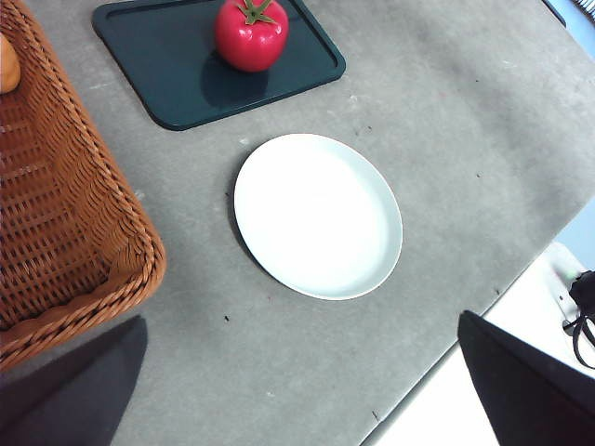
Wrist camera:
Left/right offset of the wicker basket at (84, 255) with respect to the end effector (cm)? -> 17.9 to the left
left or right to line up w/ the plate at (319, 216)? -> right
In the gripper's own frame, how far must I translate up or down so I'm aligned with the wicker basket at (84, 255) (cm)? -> 7.3 down
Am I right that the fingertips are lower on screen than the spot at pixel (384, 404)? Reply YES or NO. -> NO
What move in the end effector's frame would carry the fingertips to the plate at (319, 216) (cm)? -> 1.5 to the right, 7.8 down and 31.7 forward
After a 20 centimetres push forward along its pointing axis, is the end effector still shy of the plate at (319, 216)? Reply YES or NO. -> YES
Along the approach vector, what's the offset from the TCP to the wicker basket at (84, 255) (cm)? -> 20.6
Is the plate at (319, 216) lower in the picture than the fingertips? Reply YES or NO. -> NO
